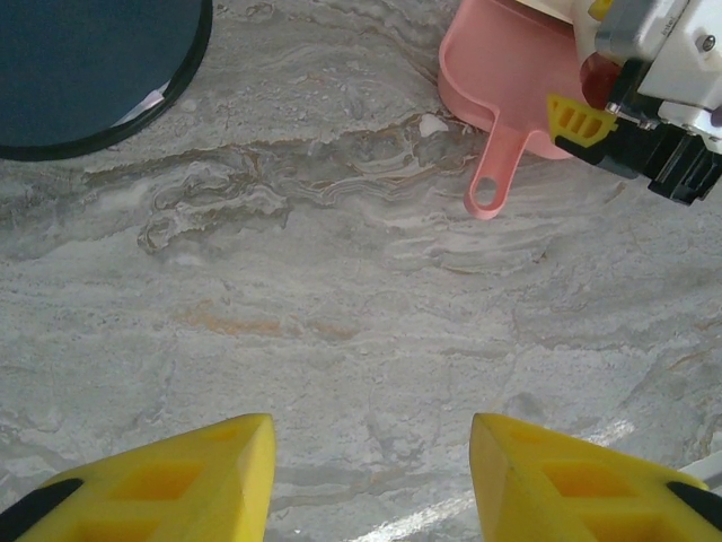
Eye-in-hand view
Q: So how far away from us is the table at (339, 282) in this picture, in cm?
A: 30.8 cm
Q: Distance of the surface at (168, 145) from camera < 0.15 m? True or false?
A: false
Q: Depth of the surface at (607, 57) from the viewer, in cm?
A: 17.1 cm
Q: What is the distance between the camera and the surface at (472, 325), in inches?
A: 12.2 in
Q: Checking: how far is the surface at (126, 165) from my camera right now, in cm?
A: 31.2 cm
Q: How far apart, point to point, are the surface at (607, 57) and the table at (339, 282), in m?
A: 0.200 m
